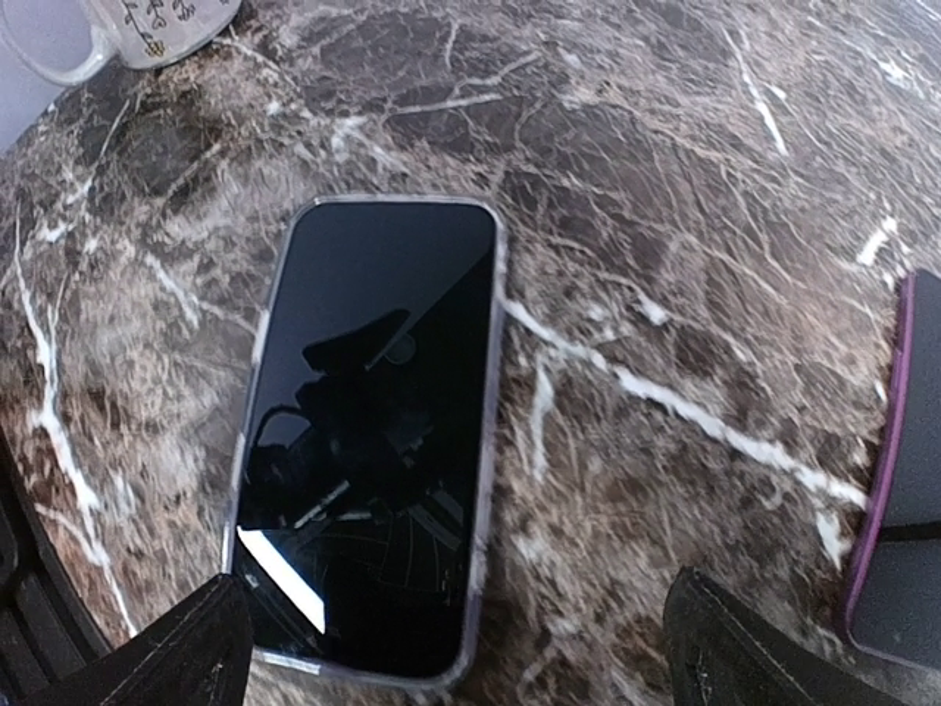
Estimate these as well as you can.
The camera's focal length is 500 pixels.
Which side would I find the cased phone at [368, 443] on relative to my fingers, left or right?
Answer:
Left.
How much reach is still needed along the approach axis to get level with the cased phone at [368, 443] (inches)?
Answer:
2.0 in.
